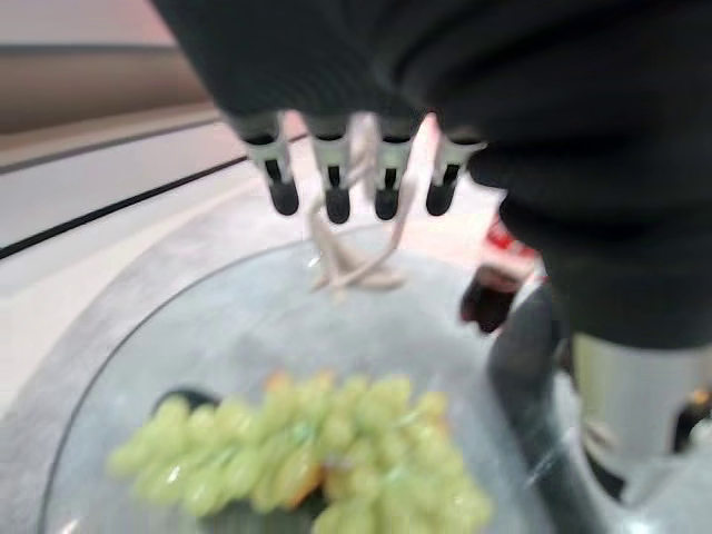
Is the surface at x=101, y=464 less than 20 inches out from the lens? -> Yes.
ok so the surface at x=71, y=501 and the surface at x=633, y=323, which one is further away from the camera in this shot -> The surface at x=71, y=501 is deeper.
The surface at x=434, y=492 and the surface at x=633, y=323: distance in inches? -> roughly 7.0 inches
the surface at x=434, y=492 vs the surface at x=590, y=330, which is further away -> The surface at x=434, y=492 is farther.
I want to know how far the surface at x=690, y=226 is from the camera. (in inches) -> It's roughly 2.4 inches from the lens.
